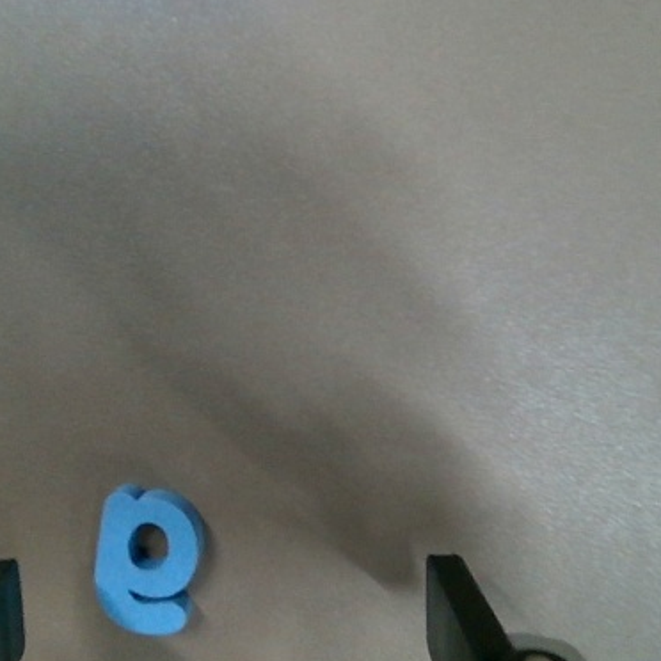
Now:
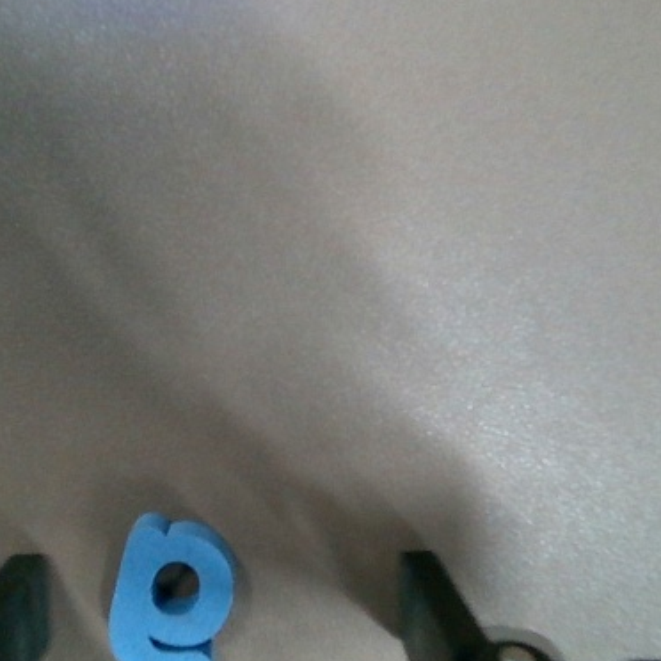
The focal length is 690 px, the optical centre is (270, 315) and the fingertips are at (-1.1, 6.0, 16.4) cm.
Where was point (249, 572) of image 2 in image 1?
[216, 532]
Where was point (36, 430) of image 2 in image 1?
[37, 415]
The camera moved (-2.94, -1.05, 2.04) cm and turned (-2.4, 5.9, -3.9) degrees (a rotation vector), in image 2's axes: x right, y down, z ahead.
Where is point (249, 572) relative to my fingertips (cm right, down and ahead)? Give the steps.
In image 1: (216, 532)
Lens distortion: small
Without the rotation = (216, 532) rotated by (2.4, -5.9, 3.9) degrees = (131, 497)
Disparity in x = 131 - 249 = -118 px
Pixels from centre = 131 - 270 = -139 px
Depth = (focal length · move right - pixels from centre · move ahead) / disparity = (690 · (-2.94) - (-139) · 2.04) / (-118) = (-2028.6 - (-283.56)) / (-118) = -1745.04 / (-118) = 14.8 cm
Right of the camera = (x - centre x) · depth / focal length = (249 - 270) · 14.8 / 690 = -0.5 cm
Down from the camera = (y - centre y) · depth / focal length = (572 - 315) · 14.8 / 690 = 5.5 cm
Offset = (right, down, depth) - fingertips = (-0.5, 5.5, 14.8) - (-1.1, 6.0, 16.4) = (0.6, -0.5, -1.6) cm
Would closing now pinch that exact spot? yes
